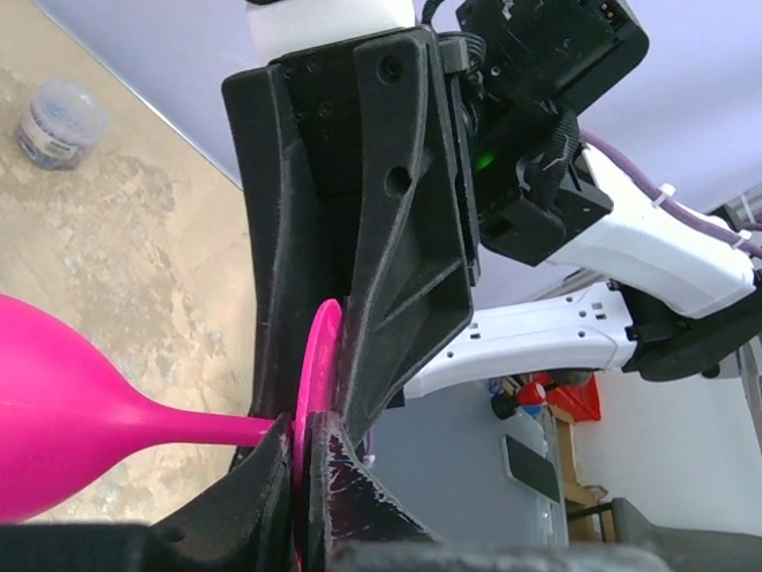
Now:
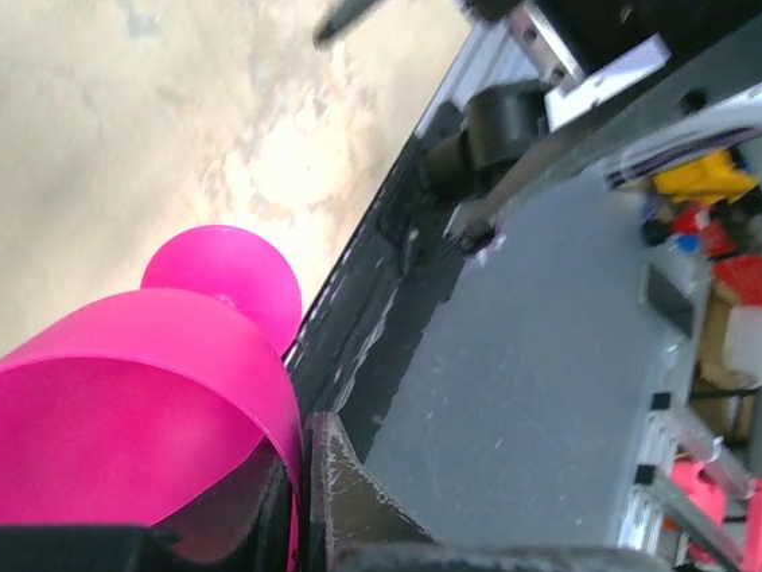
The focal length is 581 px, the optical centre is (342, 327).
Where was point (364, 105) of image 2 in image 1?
[212, 351]
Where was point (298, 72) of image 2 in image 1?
[137, 331]
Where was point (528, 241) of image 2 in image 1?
[396, 447]
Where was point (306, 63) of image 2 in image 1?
[145, 321]
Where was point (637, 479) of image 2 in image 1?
out of view
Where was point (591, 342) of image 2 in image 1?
[476, 534]
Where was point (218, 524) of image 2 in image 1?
on the gripper
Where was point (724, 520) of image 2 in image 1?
out of view
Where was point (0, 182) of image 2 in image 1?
out of view
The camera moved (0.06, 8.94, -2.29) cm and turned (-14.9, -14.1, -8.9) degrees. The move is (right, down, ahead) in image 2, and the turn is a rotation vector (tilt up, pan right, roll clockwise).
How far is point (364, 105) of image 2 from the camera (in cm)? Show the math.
In image 1: (212, 351)
Lens distortion: small
Without the rotation = (212, 351) rotated by (14.9, 14.1, 8.9) degrees = (366, 189)
Shift in y = 189 − 105 = 84 px
Pixels from centre = 189 − 327 = -138 px
Depth = (focal length × move down − pixels from centre × move ahead) ÷ shift = (581 × 8.94 − (-138) × (-2.29)) ÷ 84 = (5194.14 − 316.02) ÷ 84 = 4878.12 ÷ 84 = 58.1 cm
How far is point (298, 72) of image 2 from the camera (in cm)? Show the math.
In image 1: (137, 331)
Lens distortion: small
Without the rotation = (137, 331) rotated by (14.9, 14.1, 8.9) degrees = (297, 160)
Shift in y = 160 − 72 = 88 px
Pixels from centre = 160 − 327 = -167 px
Depth = (focal length × move down − pixels from centre × move ahead) ÷ shift = (581 × 8.94 − (-167) × (-2.29)) ÷ 88 = (5194.14 − 382.43) ÷ 88 = 4811.71 ÷ 88 = 54.7 cm
